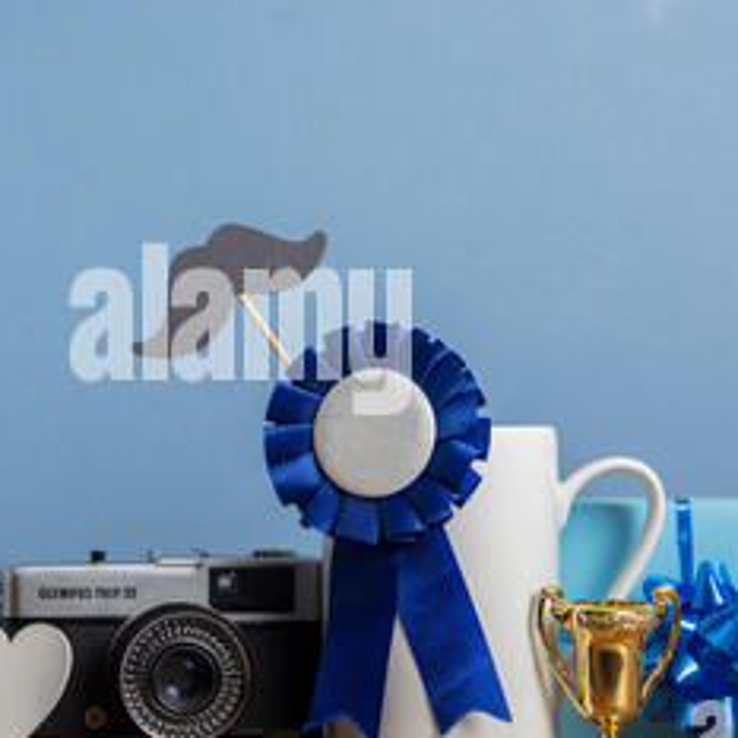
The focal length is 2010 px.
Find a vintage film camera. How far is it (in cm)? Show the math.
Location: (175, 654)
Endpoints: (4, 628), (318, 657)
Size in the image = √((318 − 4)² + (657 − 628)²) = 315 px
True size ≈ 11.0 cm
Distance from the camera = focal length × true size / size in the image = 2010 × 11.0 / 315 = 70.2 cm
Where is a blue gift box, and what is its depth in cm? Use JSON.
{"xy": [714, 540], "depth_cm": 71.8}
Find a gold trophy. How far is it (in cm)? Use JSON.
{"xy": [609, 663], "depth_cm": 67.8}
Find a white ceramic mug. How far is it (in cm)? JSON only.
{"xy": [505, 612], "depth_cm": 68.2}
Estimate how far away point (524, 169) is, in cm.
96.5
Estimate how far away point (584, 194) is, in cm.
96.3
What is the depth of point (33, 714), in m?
0.696
